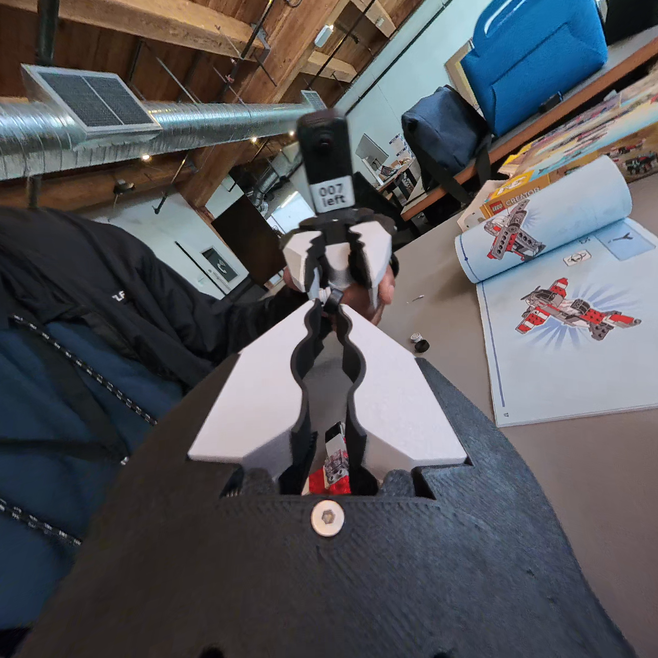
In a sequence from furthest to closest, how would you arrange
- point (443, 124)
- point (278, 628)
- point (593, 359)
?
point (443, 124)
point (593, 359)
point (278, 628)

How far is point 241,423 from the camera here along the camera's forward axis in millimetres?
72

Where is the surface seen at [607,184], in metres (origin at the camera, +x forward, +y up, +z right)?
(0.217, 0.114, 0.219)

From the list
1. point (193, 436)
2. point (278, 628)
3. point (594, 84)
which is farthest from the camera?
point (594, 84)

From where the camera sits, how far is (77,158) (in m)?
2.198

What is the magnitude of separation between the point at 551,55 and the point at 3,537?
1385 millimetres

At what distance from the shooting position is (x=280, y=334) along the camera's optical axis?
4.17 inches

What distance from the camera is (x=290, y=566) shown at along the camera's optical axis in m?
0.045

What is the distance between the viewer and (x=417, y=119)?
0.887m

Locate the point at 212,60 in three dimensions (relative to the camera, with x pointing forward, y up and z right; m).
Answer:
(3.669, 3.569, -1.542)

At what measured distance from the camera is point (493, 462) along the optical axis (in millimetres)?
65

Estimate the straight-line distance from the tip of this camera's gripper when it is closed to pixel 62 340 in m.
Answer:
0.277

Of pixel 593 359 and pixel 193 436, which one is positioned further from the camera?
pixel 593 359

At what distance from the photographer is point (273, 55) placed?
395.5 cm

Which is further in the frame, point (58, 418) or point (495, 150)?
point (495, 150)

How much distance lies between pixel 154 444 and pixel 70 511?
0.274 meters

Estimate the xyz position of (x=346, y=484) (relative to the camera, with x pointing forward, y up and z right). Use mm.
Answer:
(184, -104, 12)

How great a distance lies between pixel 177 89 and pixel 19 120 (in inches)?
106.88

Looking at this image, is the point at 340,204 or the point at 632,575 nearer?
the point at 632,575

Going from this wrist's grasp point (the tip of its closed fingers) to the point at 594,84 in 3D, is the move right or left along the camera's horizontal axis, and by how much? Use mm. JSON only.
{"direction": "right", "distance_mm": 686}

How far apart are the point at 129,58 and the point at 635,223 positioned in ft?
15.171

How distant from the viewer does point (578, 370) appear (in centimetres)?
17.0

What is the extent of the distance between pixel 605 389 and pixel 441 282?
0.822 ft

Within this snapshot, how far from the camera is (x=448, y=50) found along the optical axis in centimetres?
495.4

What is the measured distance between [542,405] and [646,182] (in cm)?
27.0

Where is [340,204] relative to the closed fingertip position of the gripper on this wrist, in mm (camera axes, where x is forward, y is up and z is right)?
(128, 112, 13)

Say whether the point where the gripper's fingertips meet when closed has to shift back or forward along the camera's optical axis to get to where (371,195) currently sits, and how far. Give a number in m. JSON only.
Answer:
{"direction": "forward", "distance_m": 1.253}
